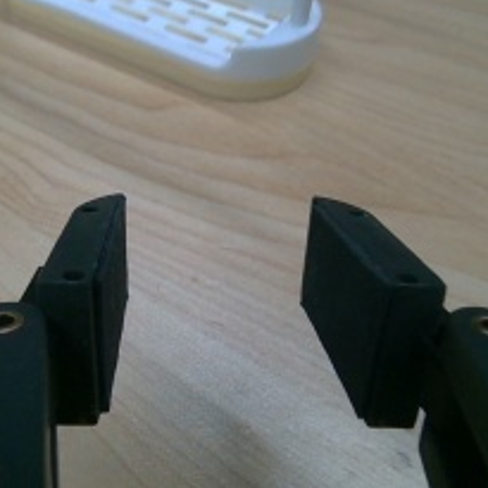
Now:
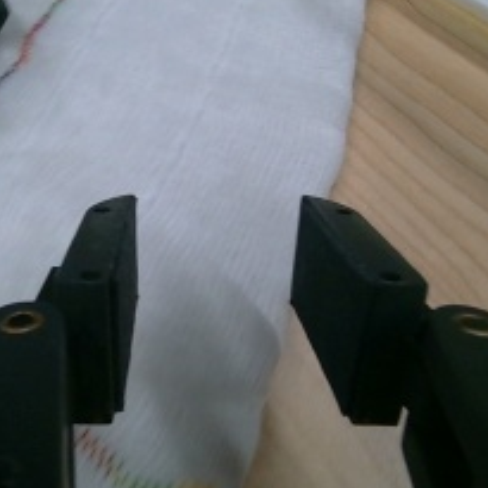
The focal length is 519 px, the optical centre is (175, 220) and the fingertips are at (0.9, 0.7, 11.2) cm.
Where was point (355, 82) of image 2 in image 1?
out of view
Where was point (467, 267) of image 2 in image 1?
[21, 169]
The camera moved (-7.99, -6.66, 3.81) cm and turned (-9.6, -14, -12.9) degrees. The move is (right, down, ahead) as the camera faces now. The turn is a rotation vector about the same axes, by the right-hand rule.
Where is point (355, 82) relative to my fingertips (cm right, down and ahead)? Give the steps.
Same point in image 1: out of view, so can't triangulate
Depth by eye ≈ 17.8 cm
Right of the camera = (x - centre x) × depth / focal length = (355 - 175) × 17.8 / 519 = 6.2 cm
Down from the camera = (y - centre y) × depth / focal length = (82 - 220) × 17.8 / 519 = -4.7 cm
Offset = (right, down, depth) - fingertips = (6.2, -4.7, 17.8) - (0.9, 0.7, 11.2) = (5.3, -5.4, 6.6) cm
Between the fingers? no
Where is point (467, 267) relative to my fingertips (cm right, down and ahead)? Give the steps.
Same point in image 1: (21, 169)
Lens distortion: small
With the camera's turn undone = (21, 169) rotated by (9.6, 14, 12.9) degrees = (173, 64)
Disparity in x = 173 - 467 = -294 px
Pixels from centre = 173 - 175 = -2 px
Depth = (focal length × move right - pixels from centre × move ahead) / disparity = (519 × (-7.99) - (-2) × 3.81) / (-294) = (-4146.81 - (-7.62)) / (-294) = -4139.19 / (-294) = 14.1 cm
Right of the camera = (x - centre x) × depth / focal length = (467 - 175) × 14.1 / 519 = 7.9 cm
Down from the camera = (y - centre y) × depth / focal length = (267 - 220) × 14.1 / 519 = 1.3 cm
Offset = (right, down, depth) - fingertips = (7.9, 1.3, 14.1) - (0.9, 0.7, 11.2) = (7.0, 0.6, 2.9) cm
Between the fingers? no
